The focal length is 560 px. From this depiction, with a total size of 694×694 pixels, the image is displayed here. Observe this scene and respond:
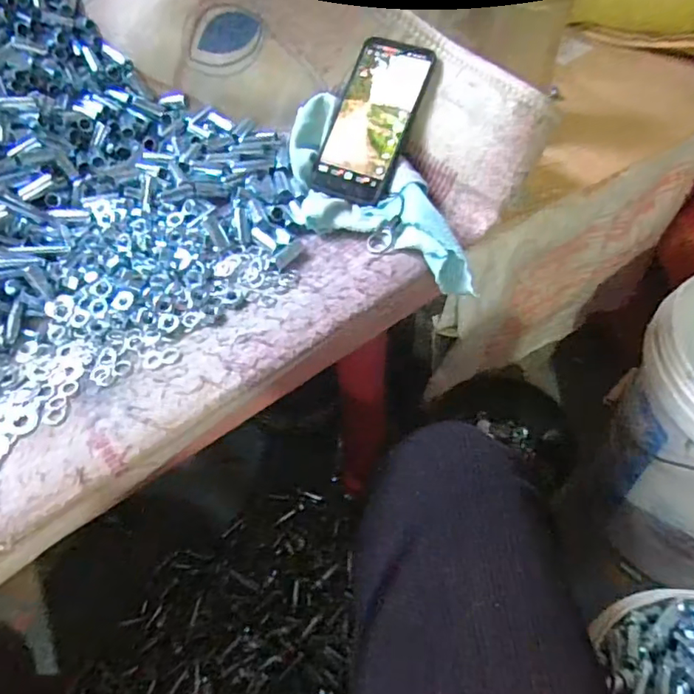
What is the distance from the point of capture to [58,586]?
782 mm

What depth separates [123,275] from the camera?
18.20 inches

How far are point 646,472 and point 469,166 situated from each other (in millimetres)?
441

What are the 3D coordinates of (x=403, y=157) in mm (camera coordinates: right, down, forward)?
(53, -179, 526)

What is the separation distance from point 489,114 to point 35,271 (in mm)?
409

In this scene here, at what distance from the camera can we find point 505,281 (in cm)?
62.1

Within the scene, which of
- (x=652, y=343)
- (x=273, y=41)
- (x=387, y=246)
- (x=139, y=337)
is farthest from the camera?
(x=652, y=343)

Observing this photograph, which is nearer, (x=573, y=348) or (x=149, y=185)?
(x=149, y=185)

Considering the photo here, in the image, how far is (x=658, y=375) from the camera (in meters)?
0.622

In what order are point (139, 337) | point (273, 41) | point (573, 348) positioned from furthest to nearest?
point (573, 348) → point (273, 41) → point (139, 337)

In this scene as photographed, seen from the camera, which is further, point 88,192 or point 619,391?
point 619,391

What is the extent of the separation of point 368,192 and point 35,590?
705 mm

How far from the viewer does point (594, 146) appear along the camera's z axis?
2.230 ft

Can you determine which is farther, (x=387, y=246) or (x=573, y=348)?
(x=573, y=348)

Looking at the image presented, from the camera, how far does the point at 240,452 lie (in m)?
0.886

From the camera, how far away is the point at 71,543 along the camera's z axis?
79.8cm

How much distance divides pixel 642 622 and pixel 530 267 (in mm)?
386

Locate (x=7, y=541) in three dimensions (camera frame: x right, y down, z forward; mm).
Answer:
(-211, 121, 347)

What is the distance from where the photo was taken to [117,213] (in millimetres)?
498

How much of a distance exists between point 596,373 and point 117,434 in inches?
32.90

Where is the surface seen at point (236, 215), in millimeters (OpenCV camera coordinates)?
(-101, -120, 509)

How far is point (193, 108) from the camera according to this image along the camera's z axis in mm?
604

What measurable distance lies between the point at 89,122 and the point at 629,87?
67.6 centimetres
